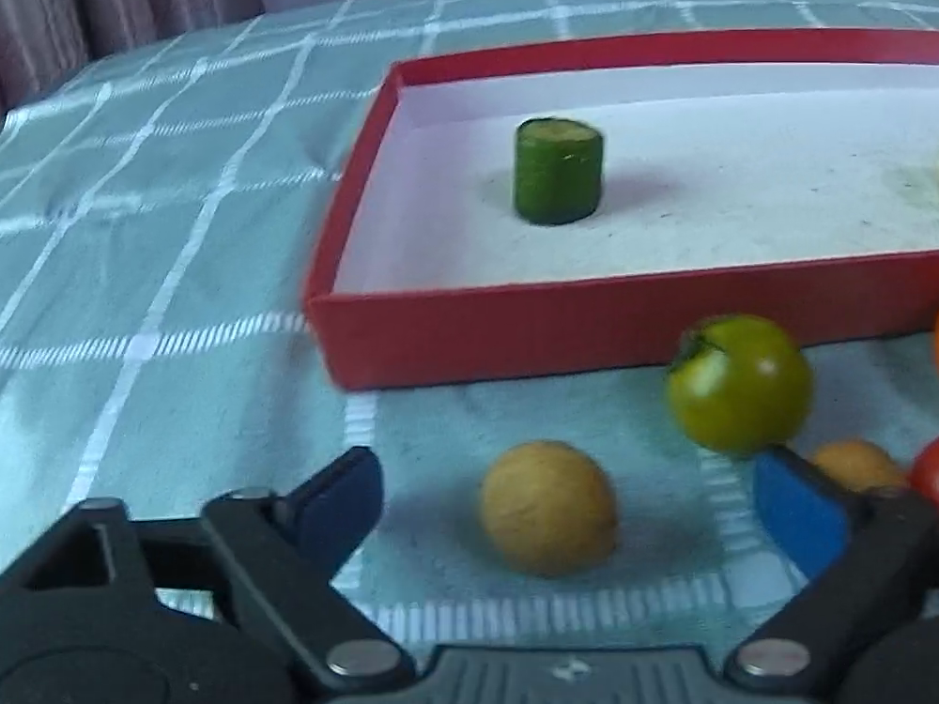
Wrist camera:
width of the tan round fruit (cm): 2.8
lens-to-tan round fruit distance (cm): 13.2
